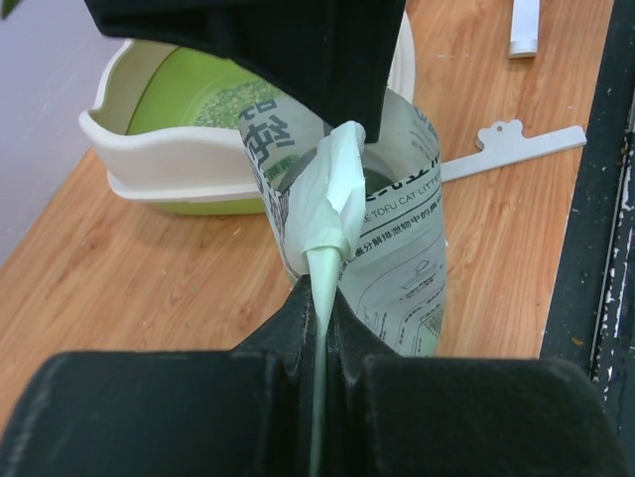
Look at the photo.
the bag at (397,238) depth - 18.1 cm
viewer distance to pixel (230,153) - 35.8 cm
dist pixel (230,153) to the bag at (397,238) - 22.8 cm
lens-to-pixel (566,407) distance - 3.1 cm
